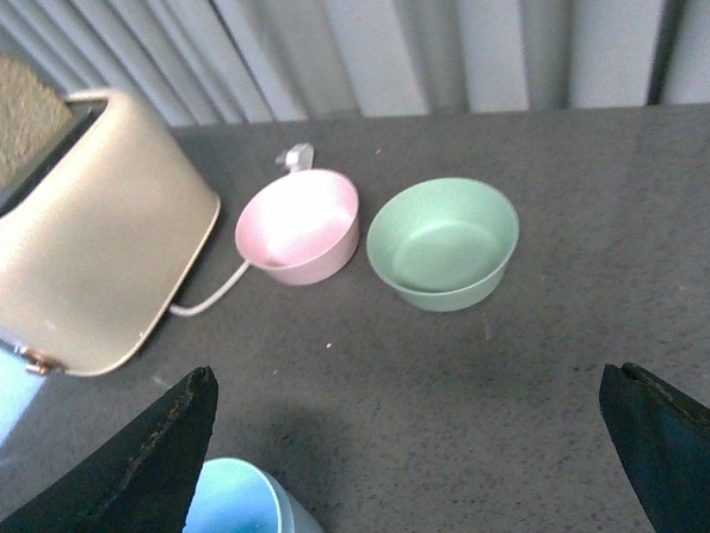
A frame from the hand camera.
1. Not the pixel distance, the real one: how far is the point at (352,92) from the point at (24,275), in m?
about 0.409 m
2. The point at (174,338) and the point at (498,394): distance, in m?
about 0.301 m
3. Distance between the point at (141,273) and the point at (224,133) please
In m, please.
about 0.293 m
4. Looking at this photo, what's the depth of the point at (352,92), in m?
about 0.592 m
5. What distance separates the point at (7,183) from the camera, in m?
about 0.399 m
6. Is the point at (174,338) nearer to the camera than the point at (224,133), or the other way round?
the point at (174,338)
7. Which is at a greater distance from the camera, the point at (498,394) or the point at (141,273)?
the point at (141,273)
